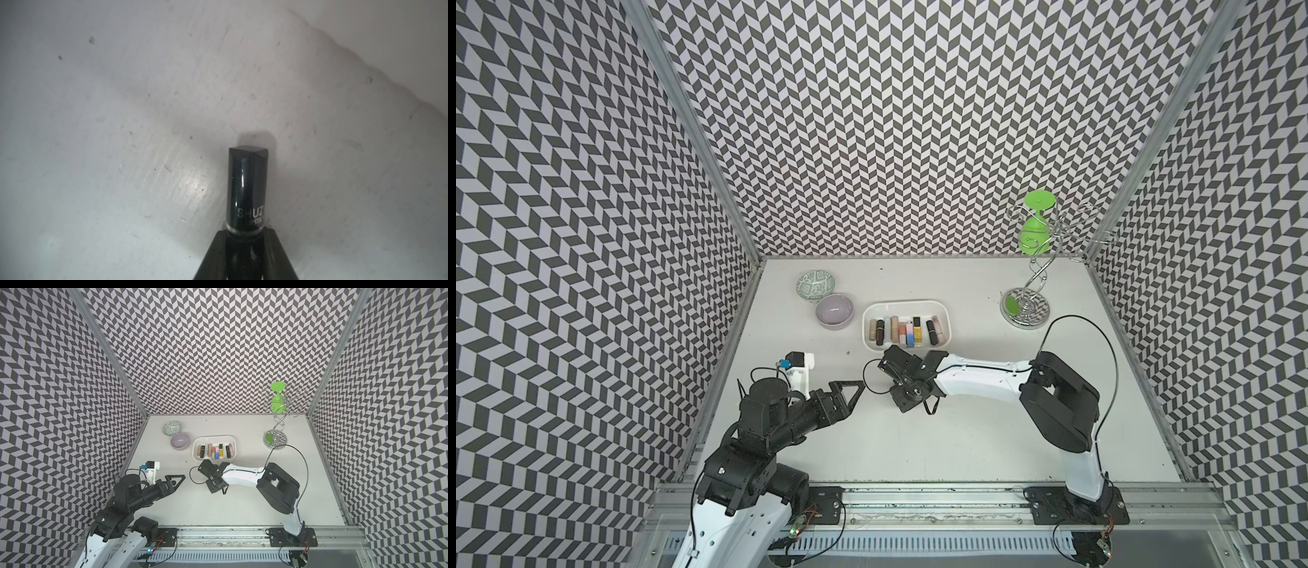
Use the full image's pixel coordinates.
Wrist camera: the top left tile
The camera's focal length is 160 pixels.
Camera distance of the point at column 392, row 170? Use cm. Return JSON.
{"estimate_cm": 8.9}
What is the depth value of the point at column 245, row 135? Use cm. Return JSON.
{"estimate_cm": 8.9}
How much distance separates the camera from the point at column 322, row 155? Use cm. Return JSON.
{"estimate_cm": 8.9}
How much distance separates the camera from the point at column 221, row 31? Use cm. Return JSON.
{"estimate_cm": 8.1}
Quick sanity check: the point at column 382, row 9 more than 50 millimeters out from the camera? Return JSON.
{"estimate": true}
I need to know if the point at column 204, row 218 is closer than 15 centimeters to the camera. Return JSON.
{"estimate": true}
